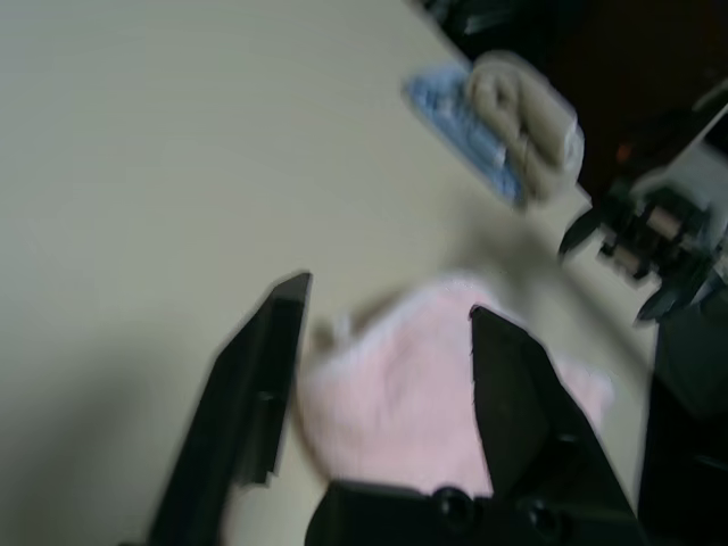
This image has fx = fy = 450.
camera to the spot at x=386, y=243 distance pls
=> 13.0in
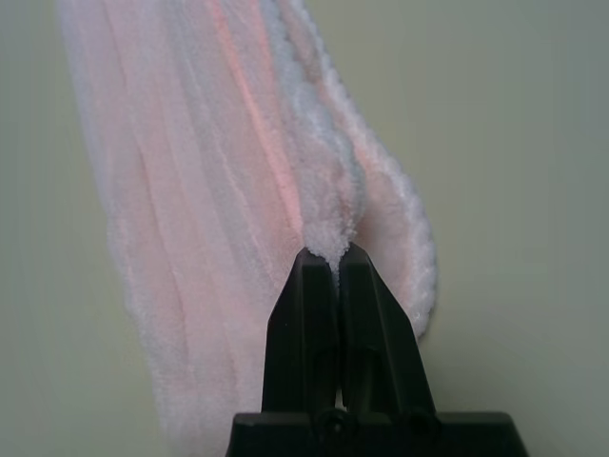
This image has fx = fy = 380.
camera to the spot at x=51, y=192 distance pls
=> 7.3in
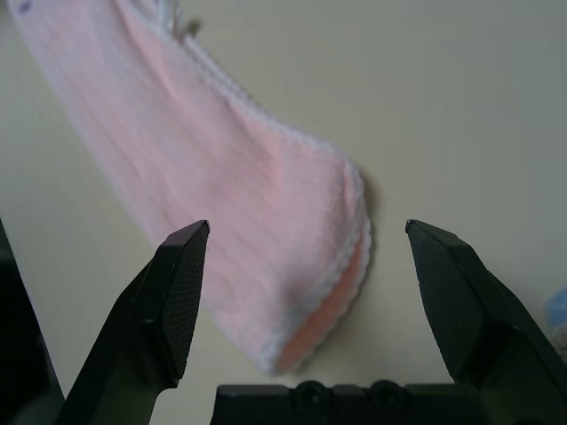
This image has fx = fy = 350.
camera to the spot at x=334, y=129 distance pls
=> 9.8in
